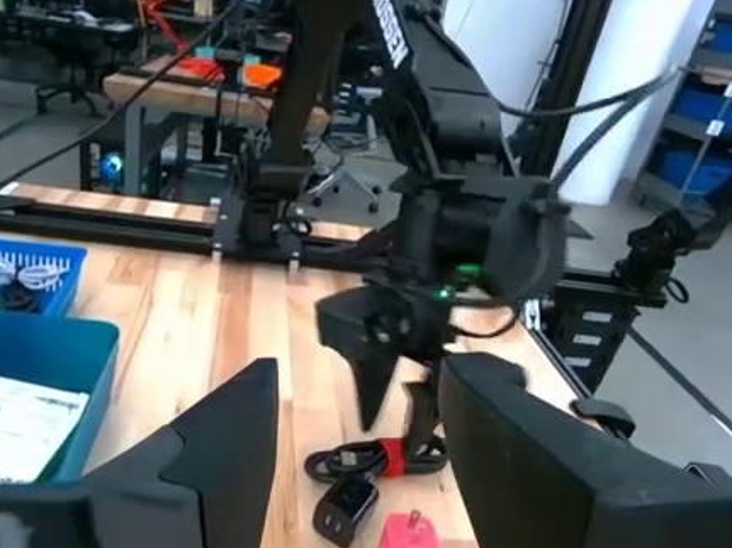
### Find the depth of the point at (x=209, y=83). I need it in m. Format: JSON
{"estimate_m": 1.97}

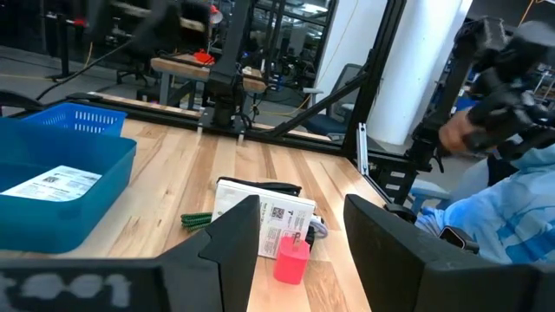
### Find the depth of the point at (x=159, y=68). I need it in m. Format: JSON
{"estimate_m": 1.91}

